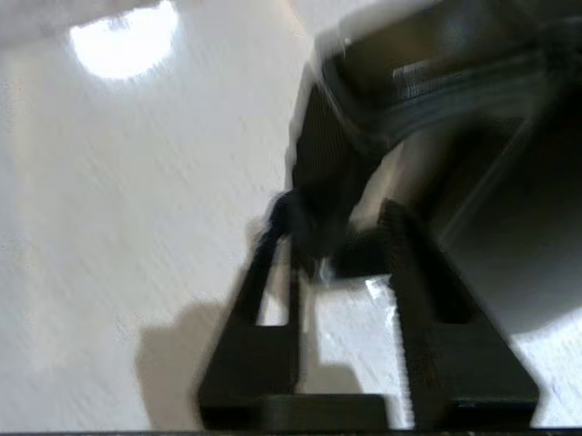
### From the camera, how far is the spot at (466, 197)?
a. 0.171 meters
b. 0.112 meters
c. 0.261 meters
b

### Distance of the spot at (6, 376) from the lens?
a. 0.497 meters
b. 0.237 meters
b

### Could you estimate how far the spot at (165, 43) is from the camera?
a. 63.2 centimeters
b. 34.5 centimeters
b

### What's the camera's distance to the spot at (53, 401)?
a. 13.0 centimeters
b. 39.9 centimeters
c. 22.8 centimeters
c

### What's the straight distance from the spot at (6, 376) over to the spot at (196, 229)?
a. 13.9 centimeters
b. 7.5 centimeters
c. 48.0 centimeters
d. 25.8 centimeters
a

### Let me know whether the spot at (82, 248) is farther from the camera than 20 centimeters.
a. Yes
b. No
a

